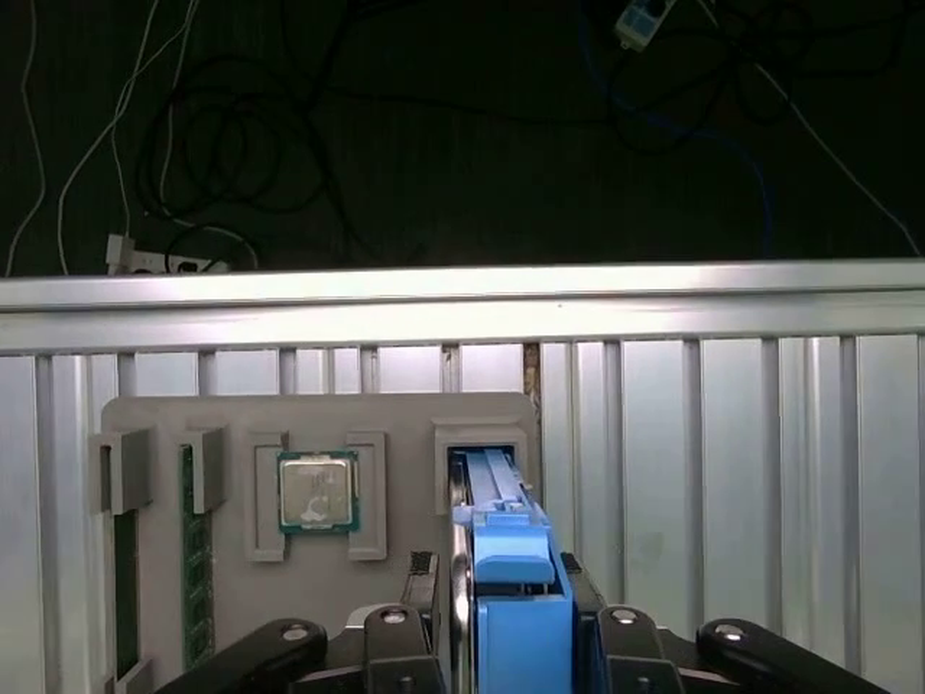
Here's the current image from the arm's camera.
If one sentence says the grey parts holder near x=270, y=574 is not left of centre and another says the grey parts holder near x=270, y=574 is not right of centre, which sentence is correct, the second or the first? the second
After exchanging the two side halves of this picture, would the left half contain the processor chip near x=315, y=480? no
